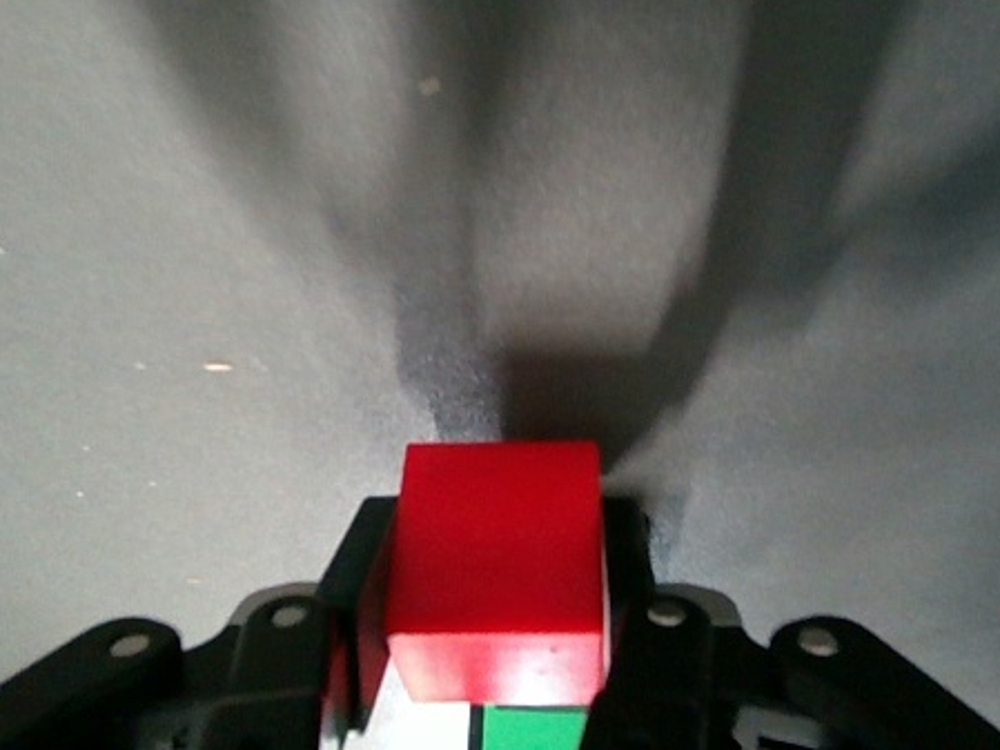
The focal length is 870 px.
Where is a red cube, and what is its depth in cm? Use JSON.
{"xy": [495, 615], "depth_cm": 13.0}
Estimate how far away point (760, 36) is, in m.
0.099
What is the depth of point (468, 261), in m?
0.129
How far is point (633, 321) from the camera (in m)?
0.138
